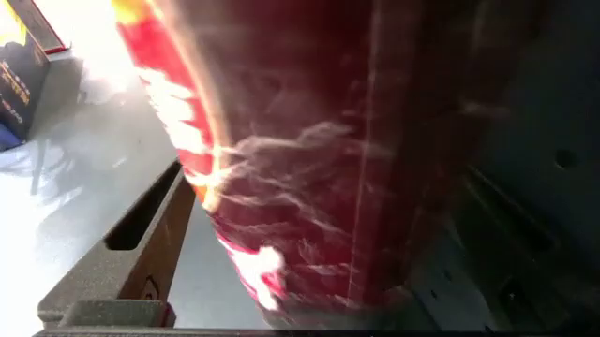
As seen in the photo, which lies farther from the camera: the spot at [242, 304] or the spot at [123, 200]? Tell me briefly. It would be the spot at [123, 200].
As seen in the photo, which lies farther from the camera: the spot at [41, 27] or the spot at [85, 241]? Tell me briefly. It would be the spot at [41, 27].
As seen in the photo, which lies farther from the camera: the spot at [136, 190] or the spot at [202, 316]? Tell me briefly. It would be the spot at [136, 190].
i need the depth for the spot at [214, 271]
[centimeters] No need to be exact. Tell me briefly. Roughly 20 centimeters.
